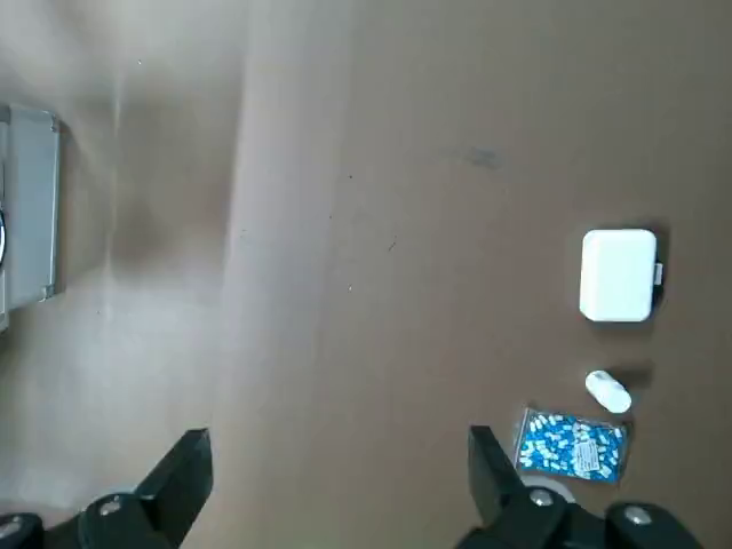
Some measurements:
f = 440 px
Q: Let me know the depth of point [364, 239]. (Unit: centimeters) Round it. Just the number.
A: 56
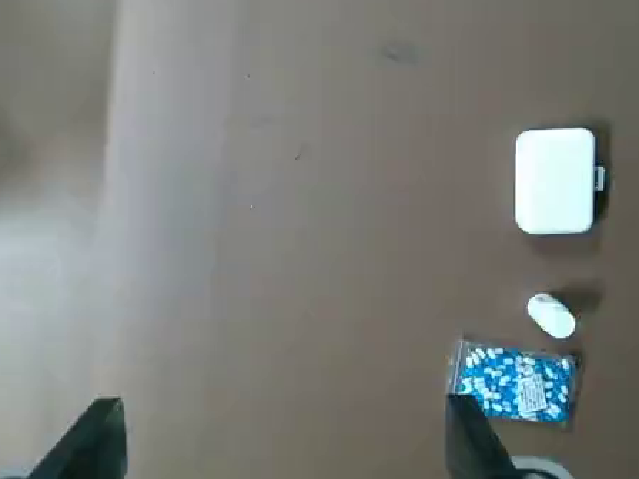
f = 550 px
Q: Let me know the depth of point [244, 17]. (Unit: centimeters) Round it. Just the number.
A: 57
